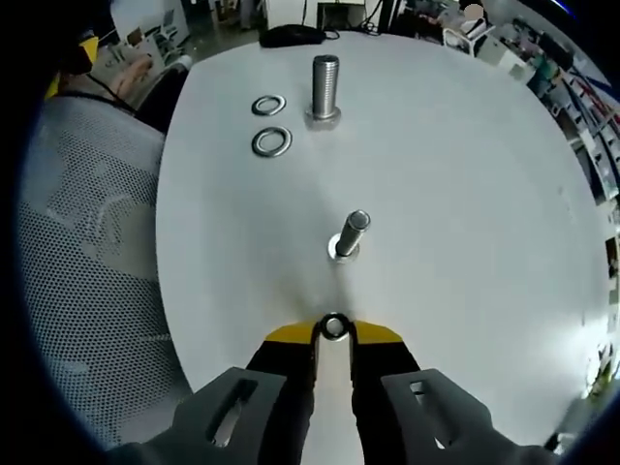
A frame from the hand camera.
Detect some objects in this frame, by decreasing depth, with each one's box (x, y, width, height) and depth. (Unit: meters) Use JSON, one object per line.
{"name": "silver metal bolt", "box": [306, 55, 35, 75], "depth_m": 0.152}
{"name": "silver metal bolt", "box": [326, 318, 18, 19], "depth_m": 0.121}
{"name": "silver metal bolt", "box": [335, 210, 36, 47], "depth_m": 0.078}

